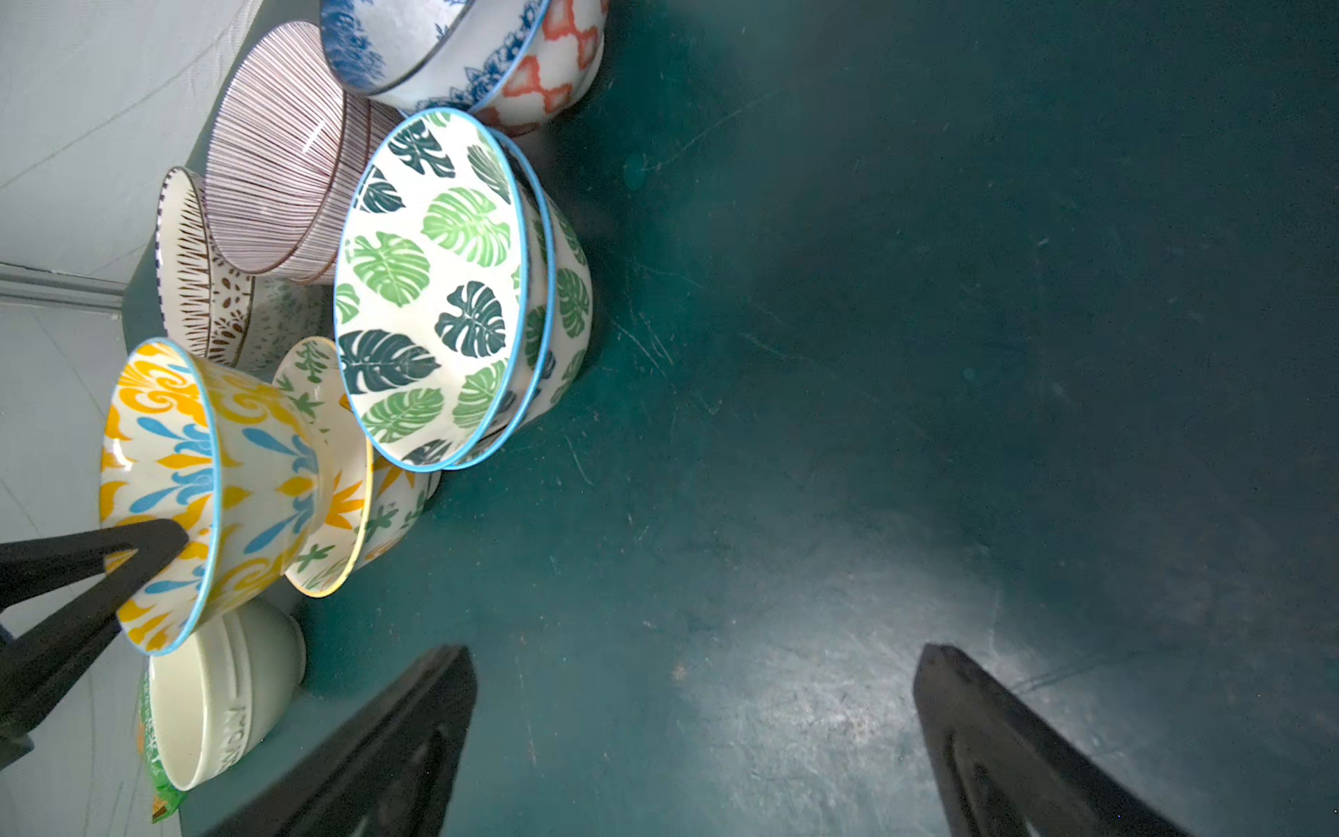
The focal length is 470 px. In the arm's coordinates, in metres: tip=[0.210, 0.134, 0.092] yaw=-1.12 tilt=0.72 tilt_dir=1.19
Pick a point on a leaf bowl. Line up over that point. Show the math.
Leaf bowl: pixel (434, 282)
Spot straight below the gripper: (798, 573)
Error right in the picture ≈ -0.170 m
Error up in the picture ≈ 0.115 m
Picture right, in the arm's axes = (cos(yaw), sin(yaw)) = (cos(-1.12), sin(-1.12)) = (0.436, -0.900)
Picture up, in the arm's axes = (-sin(yaw), cos(yaw)) = (0.900, 0.436)
Move = error right × picture right + error up × picture up = -0.170 × (0.436, -0.900) + 0.115 × (0.900, 0.436) = (0.029, 0.203) m
Target = tip + move = (0.210, 0.134) + (0.029, 0.203) = (0.239, 0.337) m
Length of the move = √(0.029² + 0.203²) = 0.205 m
Already lined up (within 0.02 m)? 0.205 ≥ 0.02, so no
